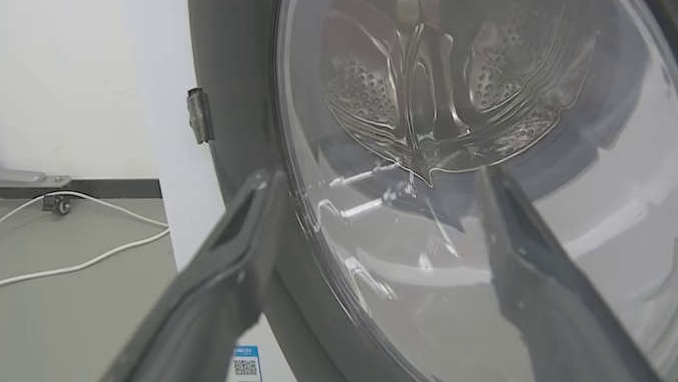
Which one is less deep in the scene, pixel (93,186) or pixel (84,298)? Pixel (84,298)
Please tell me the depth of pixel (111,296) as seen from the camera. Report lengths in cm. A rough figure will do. ~95 cm
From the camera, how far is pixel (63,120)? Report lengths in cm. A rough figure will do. ~117 cm
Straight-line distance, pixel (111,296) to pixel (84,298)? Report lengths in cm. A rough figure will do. ~5 cm
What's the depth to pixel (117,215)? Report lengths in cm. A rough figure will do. ~120 cm
